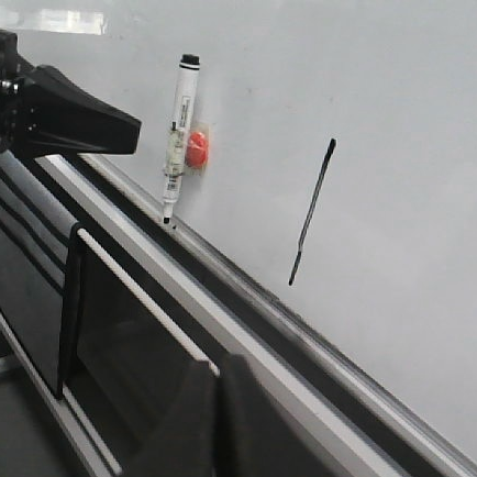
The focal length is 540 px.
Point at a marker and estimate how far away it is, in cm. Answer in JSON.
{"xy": [189, 66], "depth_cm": 39.4}
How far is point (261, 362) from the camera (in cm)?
41.5
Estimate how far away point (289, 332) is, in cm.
38.5
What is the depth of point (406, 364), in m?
0.32
